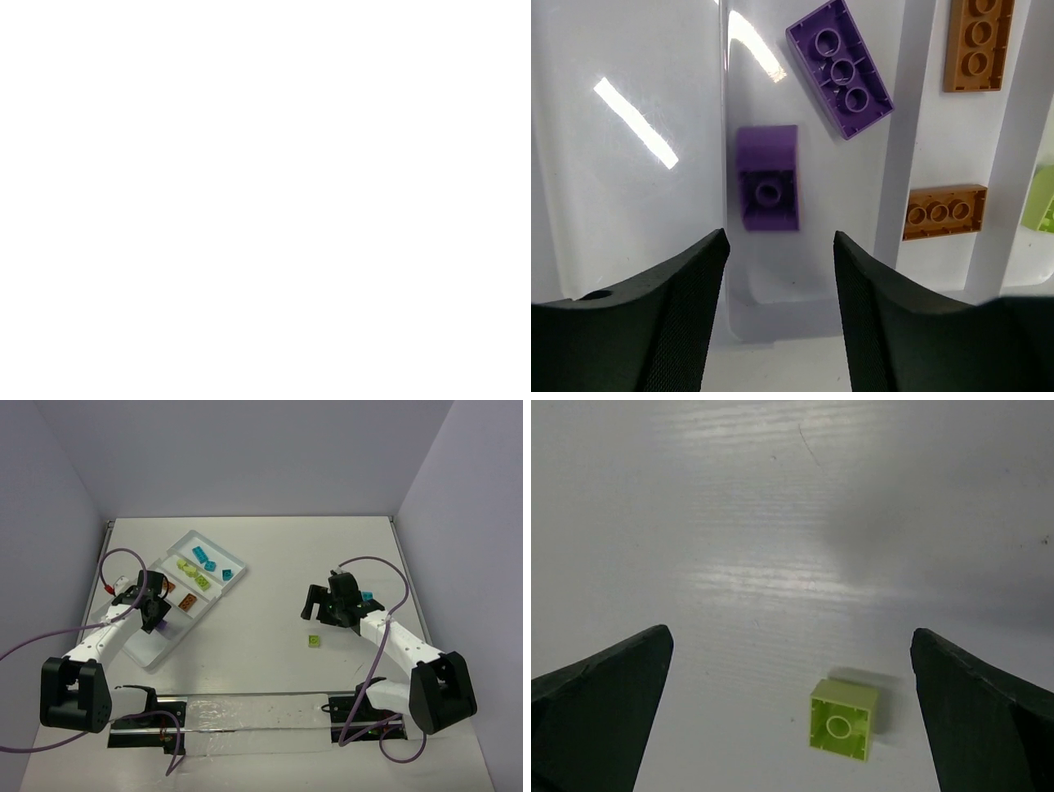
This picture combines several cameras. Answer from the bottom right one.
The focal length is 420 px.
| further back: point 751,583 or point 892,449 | Point 751,583. |
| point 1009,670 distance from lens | 19.1 cm. |
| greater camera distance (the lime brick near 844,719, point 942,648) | The lime brick near 844,719. |
